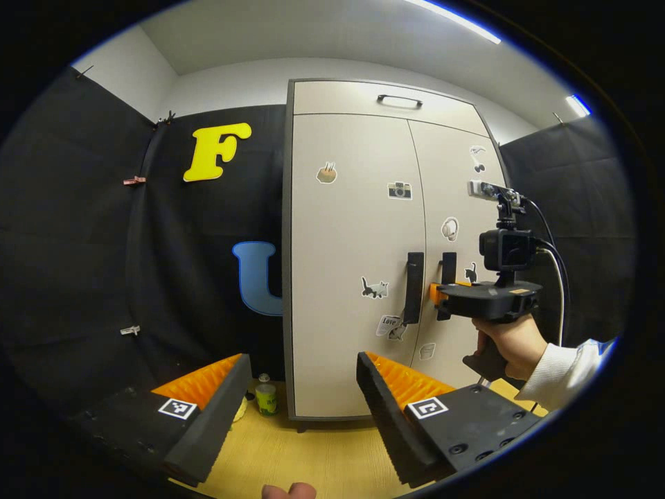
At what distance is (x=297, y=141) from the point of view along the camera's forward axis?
398 millimetres

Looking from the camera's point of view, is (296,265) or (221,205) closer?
(296,265)

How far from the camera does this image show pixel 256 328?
2.524 feet

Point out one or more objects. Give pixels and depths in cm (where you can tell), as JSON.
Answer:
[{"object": "black cloth", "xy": [67, 242]}, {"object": "beige double-door shoe cabinet", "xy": [358, 242], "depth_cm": 40.4}]

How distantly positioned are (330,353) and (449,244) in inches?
13.43

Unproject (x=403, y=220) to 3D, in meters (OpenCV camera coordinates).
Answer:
(0.135, -0.062, 0.408)

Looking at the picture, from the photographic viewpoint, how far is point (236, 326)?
0.759 meters

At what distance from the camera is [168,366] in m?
0.673

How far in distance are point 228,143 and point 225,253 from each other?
512mm

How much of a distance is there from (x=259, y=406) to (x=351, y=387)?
1.151ft

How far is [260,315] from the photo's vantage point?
0.768 meters

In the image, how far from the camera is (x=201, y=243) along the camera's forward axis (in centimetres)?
72.9

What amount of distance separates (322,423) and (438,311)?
0.519 metres

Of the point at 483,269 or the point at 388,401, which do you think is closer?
the point at 388,401

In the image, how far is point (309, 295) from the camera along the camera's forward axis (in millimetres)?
399

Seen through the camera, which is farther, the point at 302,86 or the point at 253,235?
the point at 253,235

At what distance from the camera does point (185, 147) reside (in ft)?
2.324

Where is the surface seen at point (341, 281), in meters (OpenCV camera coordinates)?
(0.016, 0.064, 0.403)
